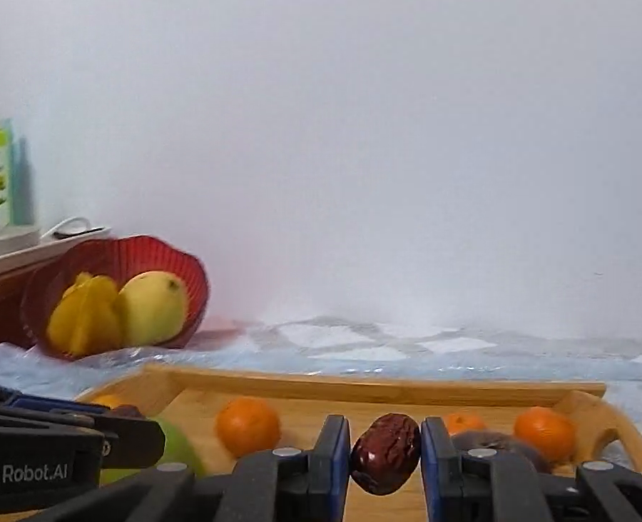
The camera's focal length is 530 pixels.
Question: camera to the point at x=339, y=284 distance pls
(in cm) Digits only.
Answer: 72.0

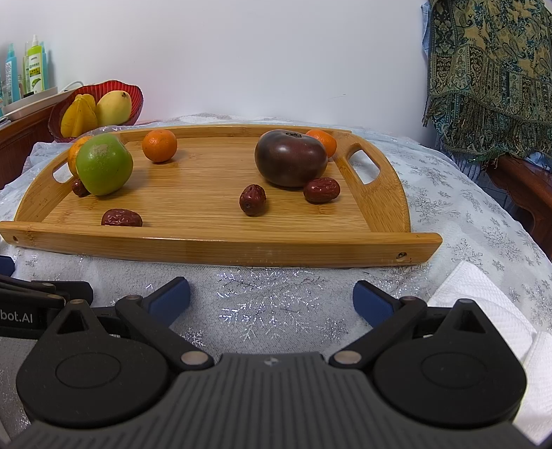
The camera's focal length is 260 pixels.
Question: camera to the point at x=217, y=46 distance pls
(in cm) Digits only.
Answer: 52.9

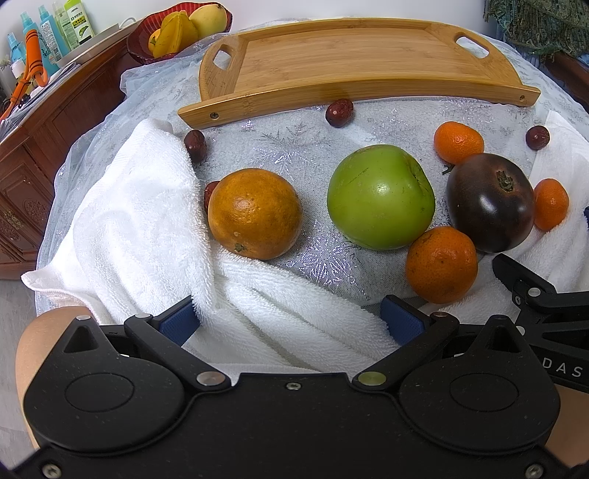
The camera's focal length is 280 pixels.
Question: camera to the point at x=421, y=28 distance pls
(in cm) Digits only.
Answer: 33.2

